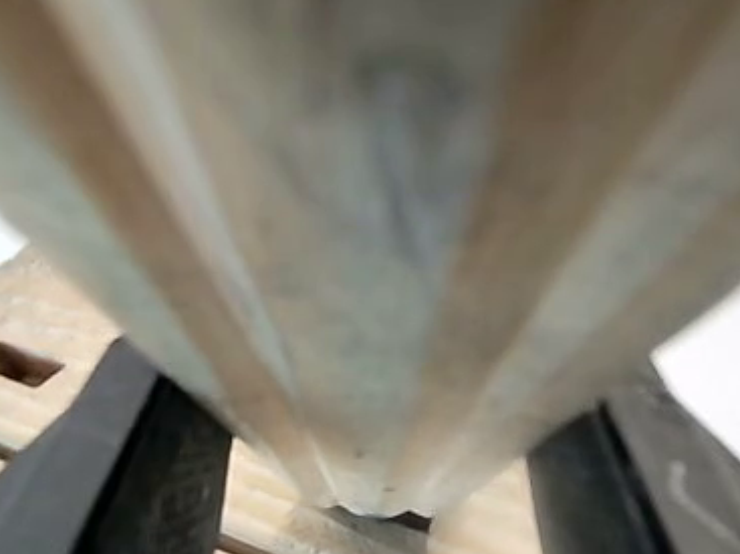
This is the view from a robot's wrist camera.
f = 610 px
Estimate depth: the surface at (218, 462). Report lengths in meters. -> 0.08 m.
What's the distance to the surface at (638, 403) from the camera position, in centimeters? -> 7 cm.
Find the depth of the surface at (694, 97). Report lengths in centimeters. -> 4 cm.
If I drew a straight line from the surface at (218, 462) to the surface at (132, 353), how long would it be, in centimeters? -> 2 cm.
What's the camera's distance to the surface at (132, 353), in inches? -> 3 in.
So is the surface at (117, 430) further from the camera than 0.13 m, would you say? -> No.
